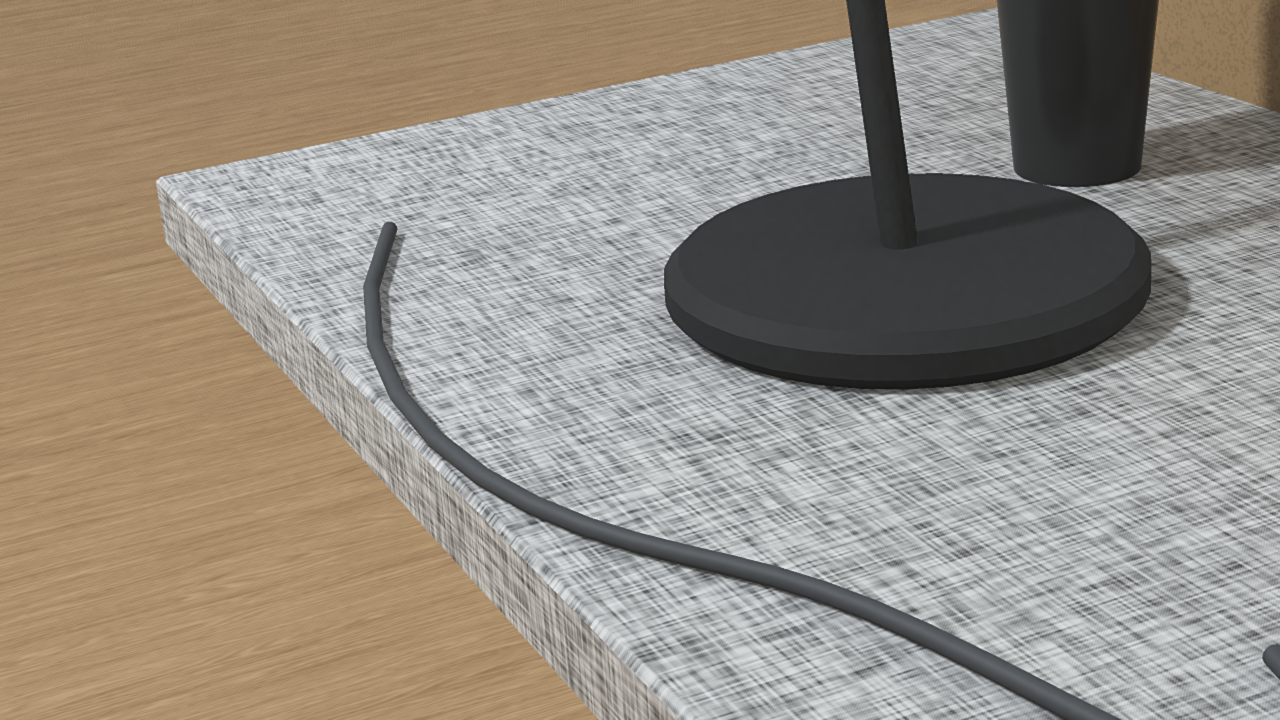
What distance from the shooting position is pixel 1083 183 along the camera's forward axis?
2.650 feet

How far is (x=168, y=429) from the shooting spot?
2453mm

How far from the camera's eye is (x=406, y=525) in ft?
7.208

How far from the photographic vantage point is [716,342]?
0.679m

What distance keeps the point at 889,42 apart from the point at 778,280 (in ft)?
0.271

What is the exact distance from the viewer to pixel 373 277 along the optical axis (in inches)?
29.94

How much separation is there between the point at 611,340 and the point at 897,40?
13.88 inches

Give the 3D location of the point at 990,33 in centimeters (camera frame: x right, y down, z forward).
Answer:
(15.7, -14.6, 100.7)

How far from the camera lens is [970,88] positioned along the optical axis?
0.931 metres

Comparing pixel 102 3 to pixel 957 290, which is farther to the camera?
pixel 102 3

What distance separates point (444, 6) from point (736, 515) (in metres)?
3.636

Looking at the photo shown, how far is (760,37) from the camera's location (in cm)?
377.7

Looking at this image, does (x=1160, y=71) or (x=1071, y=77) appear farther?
(x=1160, y=71)

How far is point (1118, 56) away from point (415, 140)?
0.958ft

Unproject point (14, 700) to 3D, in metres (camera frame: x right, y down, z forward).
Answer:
(-0.539, 0.293, 1.943)

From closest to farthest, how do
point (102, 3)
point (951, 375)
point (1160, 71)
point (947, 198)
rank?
point (951, 375) < point (947, 198) < point (1160, 71) < point (102, 3)

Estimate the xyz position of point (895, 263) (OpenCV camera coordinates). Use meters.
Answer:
(0.079, -0.030, 0.701)

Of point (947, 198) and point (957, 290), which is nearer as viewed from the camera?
point (957, 290)

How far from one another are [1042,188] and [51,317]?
221.8cm

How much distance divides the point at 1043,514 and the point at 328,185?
15.23 inches

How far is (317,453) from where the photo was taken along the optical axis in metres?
2.367

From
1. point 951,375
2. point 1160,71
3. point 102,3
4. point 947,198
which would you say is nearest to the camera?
point 951,375

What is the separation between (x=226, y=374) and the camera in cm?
258.6
